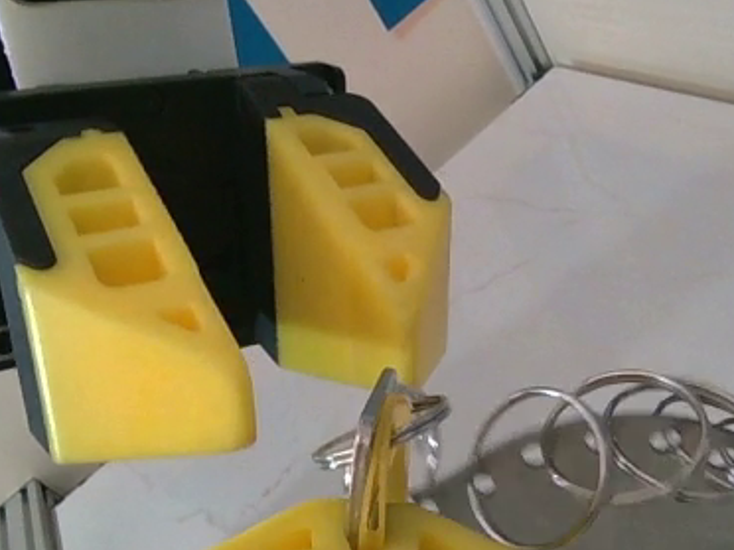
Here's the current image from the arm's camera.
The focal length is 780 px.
From the look of it, the little brass key at 379,454 is 8.8 cm from the camera.
The camera is separated from the spot at 405,523 by 8.4 cm.
The spot at 26,123 sits 14.9 cm from the camera.
Along the camera's viewing axis, the spot at 683,172 is 63.5 cm out.
In this image, the depth of the spot at 66,480 is roughly 84.1 cm.
The depth gap between the spot at 64,6 and the farther spot at 504,286 is 49.7 cm.
